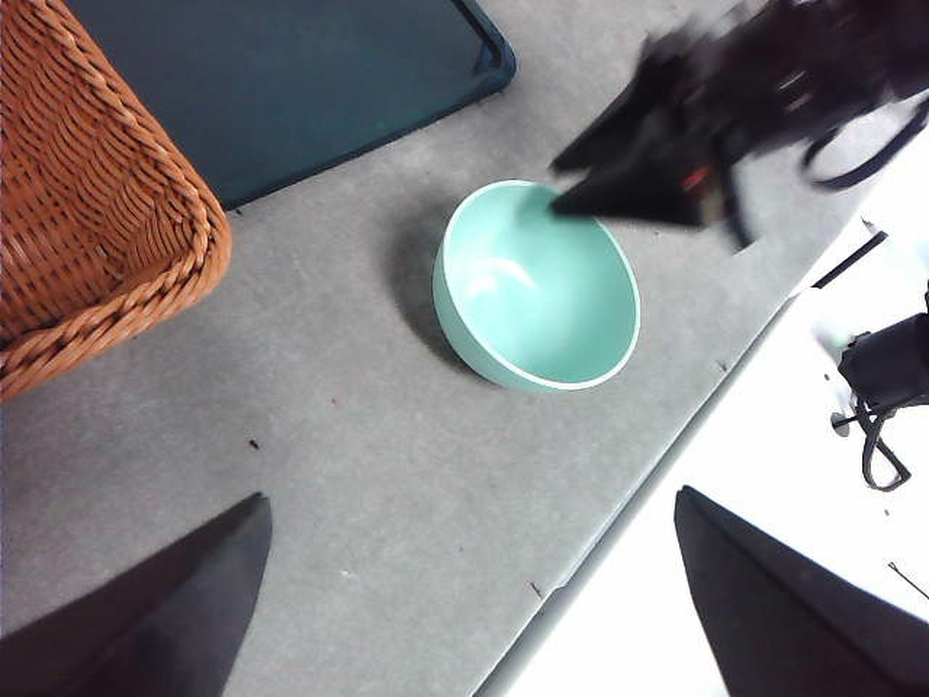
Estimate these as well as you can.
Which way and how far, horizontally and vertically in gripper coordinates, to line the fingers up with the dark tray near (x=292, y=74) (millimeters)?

107 mm left, then 86 mm up

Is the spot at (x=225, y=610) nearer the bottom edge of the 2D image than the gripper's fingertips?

yes

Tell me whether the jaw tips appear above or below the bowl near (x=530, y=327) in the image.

below

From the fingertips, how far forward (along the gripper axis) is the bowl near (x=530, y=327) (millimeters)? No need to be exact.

268 mm

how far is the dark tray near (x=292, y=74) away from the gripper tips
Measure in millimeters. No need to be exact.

338 mm

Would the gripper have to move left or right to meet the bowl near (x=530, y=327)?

right

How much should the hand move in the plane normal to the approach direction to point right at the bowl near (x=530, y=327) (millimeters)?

32 mm right, then 54 mm down

